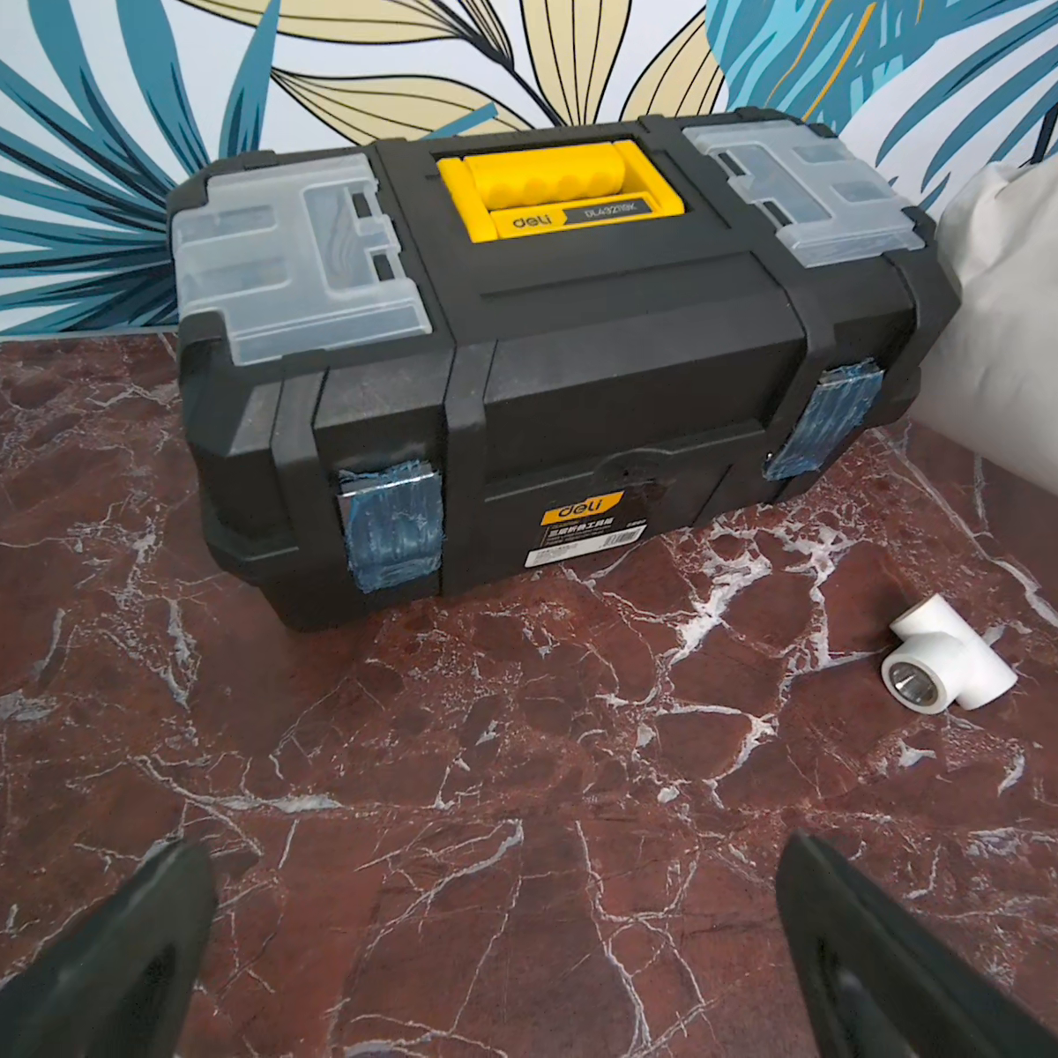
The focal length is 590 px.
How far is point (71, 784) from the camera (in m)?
0.31
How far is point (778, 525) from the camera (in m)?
0.44
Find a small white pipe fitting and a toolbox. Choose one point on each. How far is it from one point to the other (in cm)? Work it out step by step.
Small white pipe fitting: at (943, 666), depth ~ 35.1 cm
Toolbox: at (525, 346), depth ~ 25.4 cm
Offset across the image ~ 29.4 cm
Depth offset = 35.1 - 25.4 = 9.7 cm
Distance = sqrt(offset across the image**2 + depth offset**2) = sqrt(29.4**2 + 9.7**2) = 31.0 cm
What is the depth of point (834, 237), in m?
0.31
